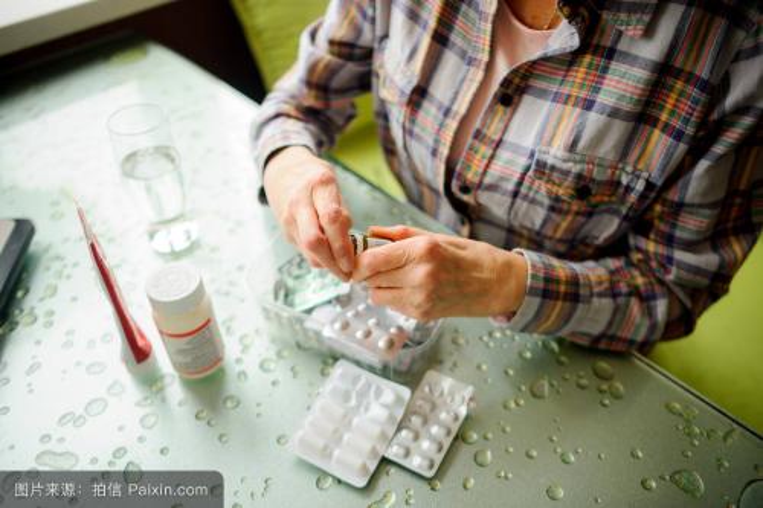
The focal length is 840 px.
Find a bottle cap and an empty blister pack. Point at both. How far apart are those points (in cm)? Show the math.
Bottle cap: pixel (174, 289), depth ≈ 63.4 cm
Empty blister pack: pixel (351, 423), depth ≈ 64.5 cm
Offset in the image plane ≈ 17.0 cm
Depth offset = 64.5 − 63.4 = 1.1 cm
Total distance = √(offset in the image plane² + depth offset²) = √(17.0² + 1.1²) = 17.0 cm
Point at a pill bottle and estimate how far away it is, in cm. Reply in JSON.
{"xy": [185, 319], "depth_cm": 64.0}
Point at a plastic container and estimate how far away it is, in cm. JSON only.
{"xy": [313, 336], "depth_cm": 69.4}
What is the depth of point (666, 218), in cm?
70.2
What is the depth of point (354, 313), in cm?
68.7
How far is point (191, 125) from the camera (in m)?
0.924
